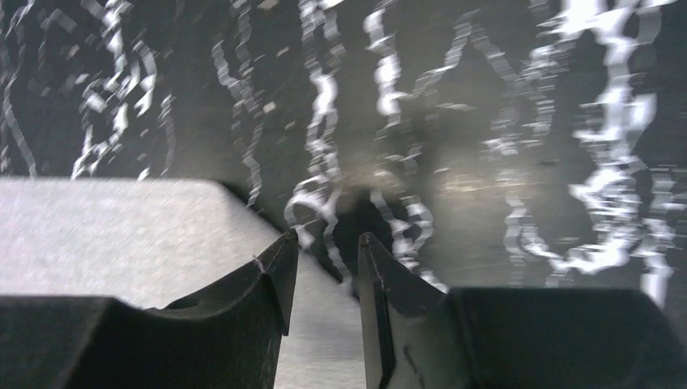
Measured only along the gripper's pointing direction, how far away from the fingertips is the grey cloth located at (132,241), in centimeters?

3.4 cm

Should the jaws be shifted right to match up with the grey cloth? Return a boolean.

false

